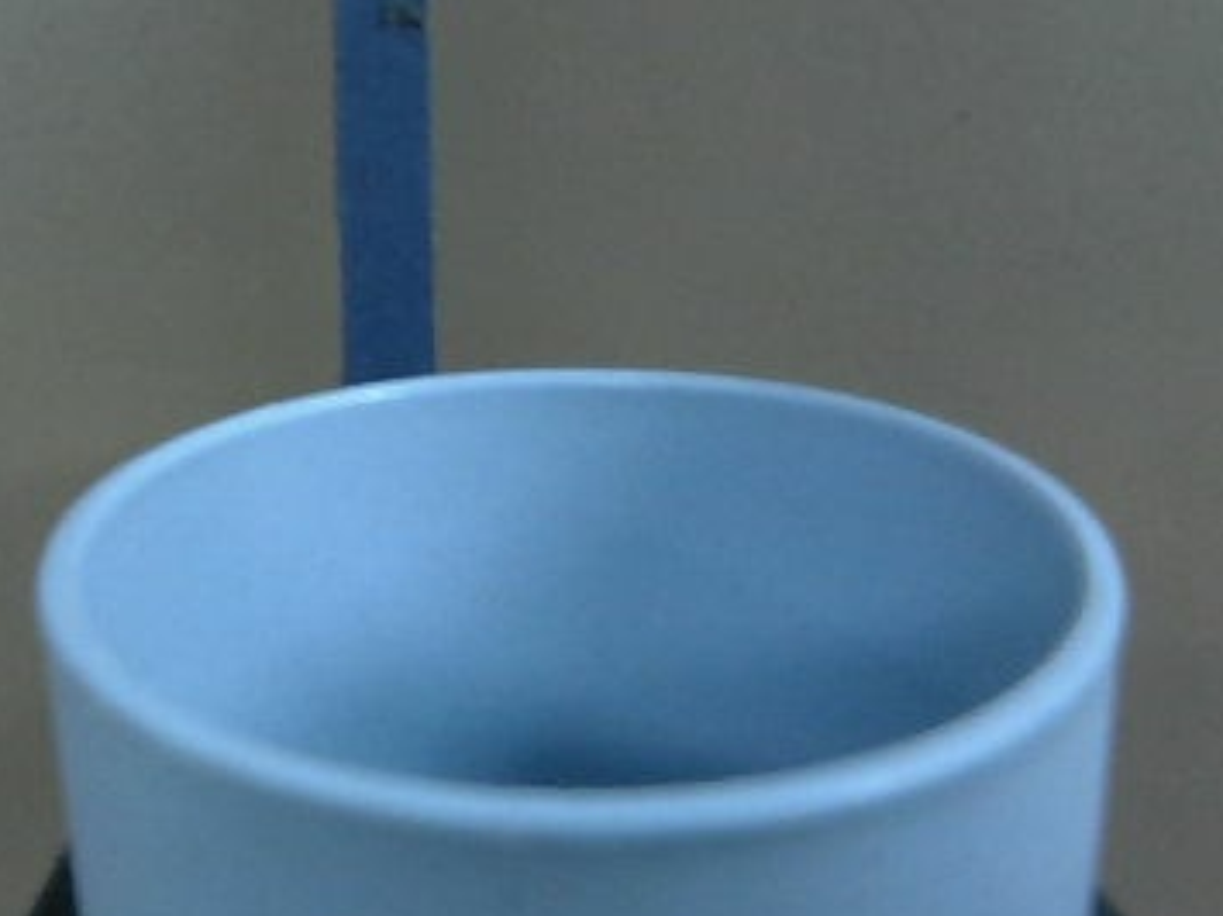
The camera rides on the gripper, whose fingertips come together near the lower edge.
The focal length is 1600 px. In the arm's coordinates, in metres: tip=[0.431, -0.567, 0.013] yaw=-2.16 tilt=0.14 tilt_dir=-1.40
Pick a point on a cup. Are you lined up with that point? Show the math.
Cup: pixel (570, 745)
Where the gripper would land: (520, 821)
Gap right in the image ≈ 0.005 m
Gap up in the image ≈ 0.011 m
Image right, in the arm's axes = (cos(yaw), sin(yaw)) = (cos(-2.16), sin(-2.16)) = (-0.556, -0.831)
Image up, in the arm's axes = (-sin(yaw), cos(yaw)) = (0.831, -0.556)
Move = gap right · image right + gap up · image up = 0.005 · (-0.556, -0.831) + 0.011 · (0.831, -0.556) = (0.006, -0.010) m
New position = tip + move = (0.431, -0.567) + (0.006, -0.010) = (0.437, -0.577) m
Length of the move = √(0.006² + (-0.010)²) = 0.012 m
Lined up (within 0.02 m)? 0.012 < 0.02, so yes
